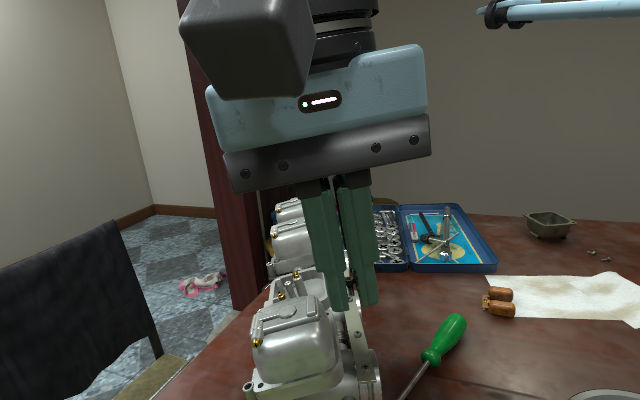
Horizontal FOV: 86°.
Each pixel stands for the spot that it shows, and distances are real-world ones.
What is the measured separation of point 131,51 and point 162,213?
1375mm

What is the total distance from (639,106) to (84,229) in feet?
11.679

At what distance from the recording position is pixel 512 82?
1886mm

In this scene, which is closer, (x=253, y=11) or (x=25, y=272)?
(x=253, y=11)

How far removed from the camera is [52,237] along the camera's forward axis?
2.387 metres

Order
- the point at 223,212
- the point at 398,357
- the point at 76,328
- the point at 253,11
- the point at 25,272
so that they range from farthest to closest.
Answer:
the point at 223,212 > the point at 76,328 > the point at 25,272 > the point at 398,357 > the point at 253,11

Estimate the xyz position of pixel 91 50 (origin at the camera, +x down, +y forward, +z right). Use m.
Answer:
(-1.123, 2.581, -1.716)

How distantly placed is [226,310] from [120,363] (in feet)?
1.563

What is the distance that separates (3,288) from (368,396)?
0.624m

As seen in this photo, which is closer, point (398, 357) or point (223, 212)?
point (398, 357)

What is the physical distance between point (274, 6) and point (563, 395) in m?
0.422

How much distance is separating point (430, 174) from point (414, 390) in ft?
6.516

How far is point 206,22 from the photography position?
7.1 centimetres

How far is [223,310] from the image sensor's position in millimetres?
1704

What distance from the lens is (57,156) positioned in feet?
7.852

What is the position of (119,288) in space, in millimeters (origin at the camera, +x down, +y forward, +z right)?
(187, 724, -423)

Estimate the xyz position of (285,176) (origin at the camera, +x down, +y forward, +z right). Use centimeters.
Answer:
(-1.1, 15.9, -1.6)

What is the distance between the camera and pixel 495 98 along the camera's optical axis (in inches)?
76.33

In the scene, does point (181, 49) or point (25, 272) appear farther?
point (181, 49)

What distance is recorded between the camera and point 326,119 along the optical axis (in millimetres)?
151

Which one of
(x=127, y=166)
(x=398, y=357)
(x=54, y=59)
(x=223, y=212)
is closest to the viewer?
(x=398, y=357)

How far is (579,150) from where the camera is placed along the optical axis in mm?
1877

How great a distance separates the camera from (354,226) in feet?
0.595
